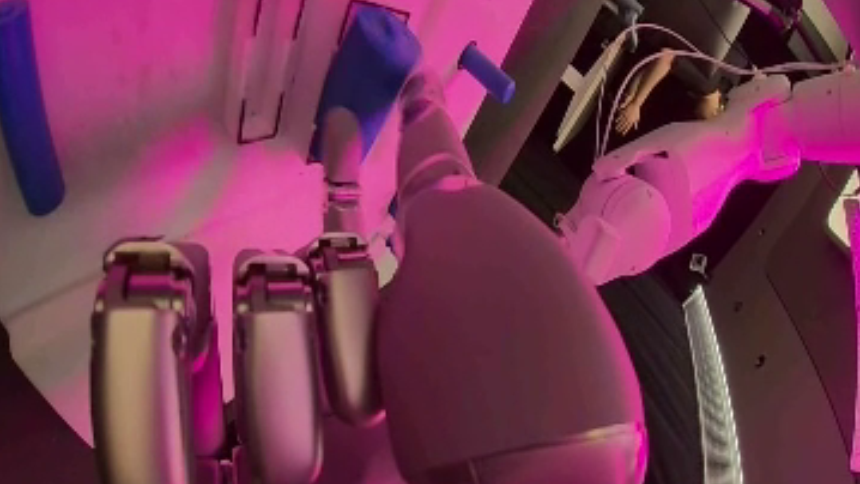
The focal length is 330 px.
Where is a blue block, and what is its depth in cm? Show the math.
Position in the image: (365, 75)
Edges: (331, 68), (399, 92)
Size in pixels = sqrt((399 - 331)^2 + (92 - 68)^2) = 72 px
Actual size: about 2.9 cm
Distance from the camera = focal length * actual size / size in pixels = 330 * 2.9 / 72 = 13.3 cm
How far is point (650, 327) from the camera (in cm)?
152.1
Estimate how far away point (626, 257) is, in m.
0.28
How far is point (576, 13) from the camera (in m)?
0.42
